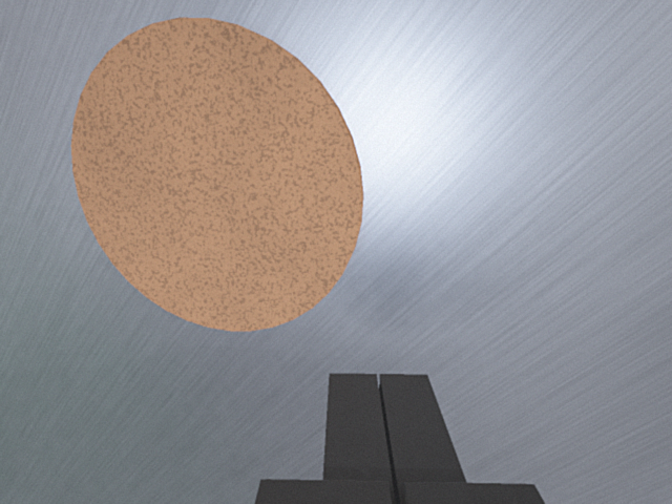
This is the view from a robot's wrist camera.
Between the spot at (184, 369) and the spot at (592, 349), the one closer to the camera is the spot at (592, 349).
Comparing the spot at (250, 440) and the coaster at (217, 173), the more distant object is the spot at (250, 440).
The distance between the camera and the spot at (186, 125) comes out to 114 millimetres.
The spot at (638, 311) and the spot at (592, 349) are 17 millimetres apart.
Straight-line distance, the coaster at (217, 173) to the spot at (250, 440): 118 millimetres.
The estimated depth of the spot at (638, 311) from the camera is 110 millimetres.
In this image, the depth of the spot at (196, 479) is roughly 181 millimetres.
